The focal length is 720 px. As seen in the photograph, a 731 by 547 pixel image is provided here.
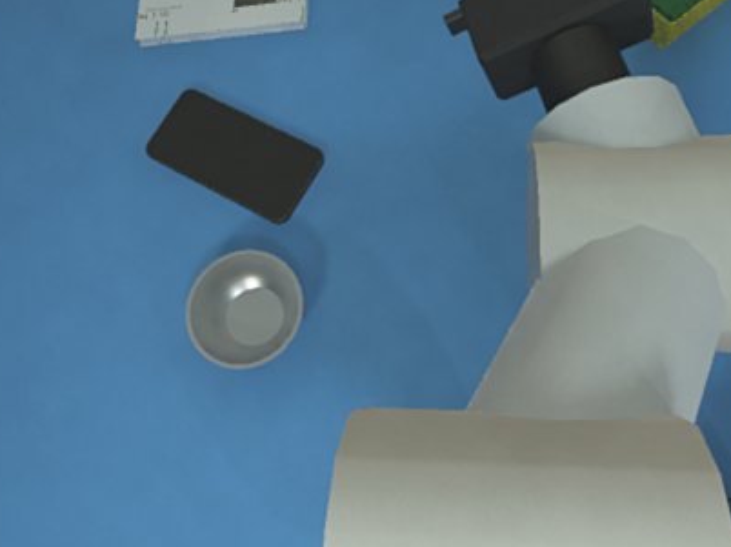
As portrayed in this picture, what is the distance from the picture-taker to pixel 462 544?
202 mm

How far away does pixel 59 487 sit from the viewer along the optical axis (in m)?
0.54

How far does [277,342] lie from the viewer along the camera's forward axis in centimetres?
53.8

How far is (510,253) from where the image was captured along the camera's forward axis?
538 mm

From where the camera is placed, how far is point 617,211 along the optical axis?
0.30 metres

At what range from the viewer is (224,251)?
57.6cm

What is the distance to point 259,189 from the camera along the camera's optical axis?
1.896 feet

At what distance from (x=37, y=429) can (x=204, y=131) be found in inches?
10.68

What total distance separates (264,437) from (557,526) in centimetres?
35.5

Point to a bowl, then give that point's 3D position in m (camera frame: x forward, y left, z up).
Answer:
[244,309], at (0.555, 0.093, -0.028)

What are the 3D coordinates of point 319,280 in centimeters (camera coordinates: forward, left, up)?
(55.7, 3.6, -0.5)

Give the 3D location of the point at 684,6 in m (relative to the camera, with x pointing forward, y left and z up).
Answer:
(0.527, -0.234, 0.196)

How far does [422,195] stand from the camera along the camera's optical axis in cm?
56.2
